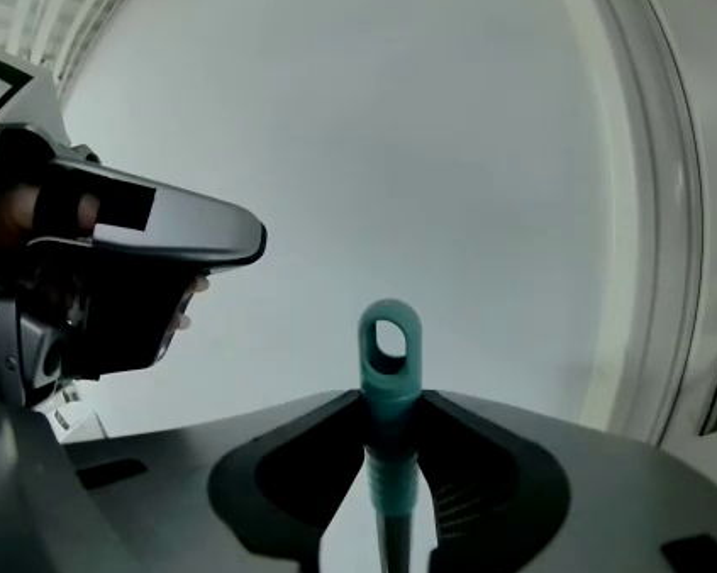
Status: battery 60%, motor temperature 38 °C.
(1) How far from the camera would you say point (256,329) is in millimeters? Leave out the unit.
Solution: 350
(2) Checking: how far is point (544,136) from my camera right now in millimeters? Leave out the unit.
Solution: 168
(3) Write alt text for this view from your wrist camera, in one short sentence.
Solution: A gripper holds a teal rod with a hole in its end, with a hand in a grey and black device at the left.
(4) Could you tell me how far apart the mop handle @ (390,389) and point (187,151) really are in millimeters? Leave out the unit.
Solution: 483
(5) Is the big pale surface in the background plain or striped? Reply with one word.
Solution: Plain
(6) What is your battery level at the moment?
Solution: 60%
(7) How far back from the lens is the mop handle @ (390,389) in millimeters? Leave out the unit.
Solution: 102
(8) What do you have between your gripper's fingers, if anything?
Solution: A teal handle with a looped end
